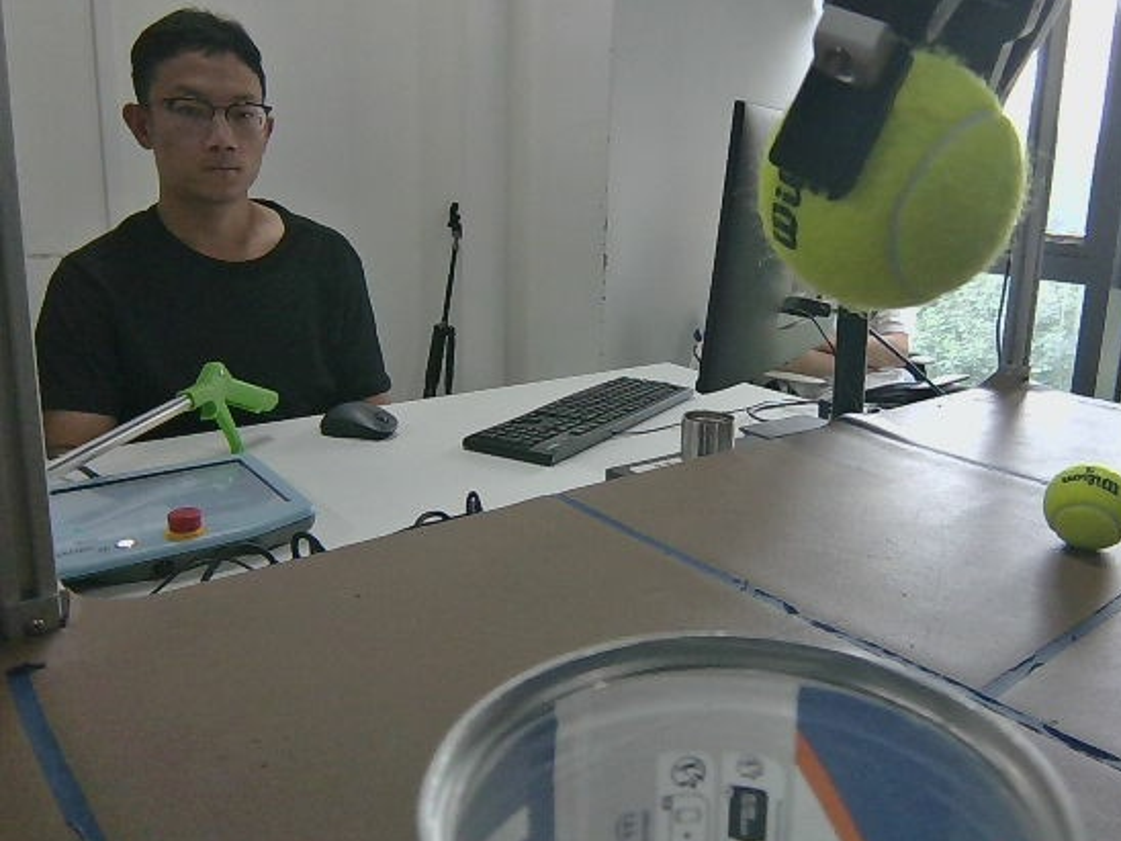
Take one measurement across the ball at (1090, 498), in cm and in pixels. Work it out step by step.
Actual size ≈ 6.5 cm
Opposite edges: (1090, 465), (1090, 549)
Size in pixels = 549 − 465 = 84 px
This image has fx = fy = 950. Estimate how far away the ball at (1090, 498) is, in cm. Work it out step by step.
Depth = focal length × actual size ÷ size in pixels = 950 × 6.5 ÷ 84 = 73.5 cm
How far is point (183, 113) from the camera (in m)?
1.249
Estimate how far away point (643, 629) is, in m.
0.591
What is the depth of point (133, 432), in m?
1.029
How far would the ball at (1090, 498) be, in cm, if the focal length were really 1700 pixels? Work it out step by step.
Depth = focal length × actual size ÷ size in pixels = 1700 × 6.5 ÷ 84 = 131.5 cm
